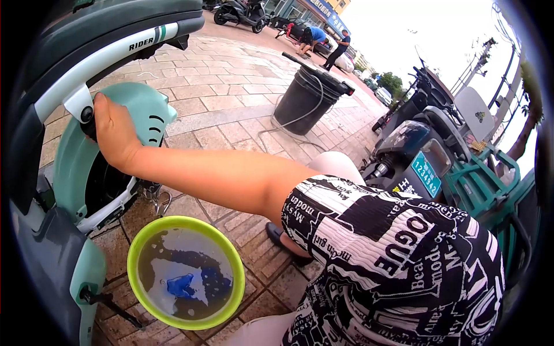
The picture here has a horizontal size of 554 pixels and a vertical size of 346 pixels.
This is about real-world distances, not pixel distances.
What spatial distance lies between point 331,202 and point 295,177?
7.3 centimetres

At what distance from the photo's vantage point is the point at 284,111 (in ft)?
4.093

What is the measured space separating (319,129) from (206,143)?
1.093 m

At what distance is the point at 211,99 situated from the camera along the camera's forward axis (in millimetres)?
1065

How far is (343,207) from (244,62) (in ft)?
7.165

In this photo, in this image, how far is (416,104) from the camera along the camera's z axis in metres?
1.215

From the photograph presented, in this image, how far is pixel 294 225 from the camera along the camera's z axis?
166mm

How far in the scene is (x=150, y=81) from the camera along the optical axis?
34.28 inches

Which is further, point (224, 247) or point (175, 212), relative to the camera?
point (175, 212)

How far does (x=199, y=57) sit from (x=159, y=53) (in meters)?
0.435

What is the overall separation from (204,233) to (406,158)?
822 mm

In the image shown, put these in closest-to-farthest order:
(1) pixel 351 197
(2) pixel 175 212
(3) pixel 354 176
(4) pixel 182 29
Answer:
(1) pixel 351 197, (4) pixel 182 29, (3) pixel 354 176, (2) pixel 175 212

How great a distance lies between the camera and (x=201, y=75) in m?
1.204

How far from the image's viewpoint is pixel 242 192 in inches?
8.32

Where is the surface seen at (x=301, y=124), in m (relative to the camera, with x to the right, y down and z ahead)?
(0.157, -0.299, 1.243)

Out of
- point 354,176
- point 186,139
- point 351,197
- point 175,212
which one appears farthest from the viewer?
point 186,139

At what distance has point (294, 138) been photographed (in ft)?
4.102

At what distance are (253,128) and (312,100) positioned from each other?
1.374ft

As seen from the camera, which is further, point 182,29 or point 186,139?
point 186,139

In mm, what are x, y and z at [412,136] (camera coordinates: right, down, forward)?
(616, -138, 643)

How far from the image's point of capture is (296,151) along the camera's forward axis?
1.179 meters

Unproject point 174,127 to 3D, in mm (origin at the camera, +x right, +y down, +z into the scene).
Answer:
(-526, -196, 770)

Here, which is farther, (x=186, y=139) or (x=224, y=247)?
(x=186, y=139)
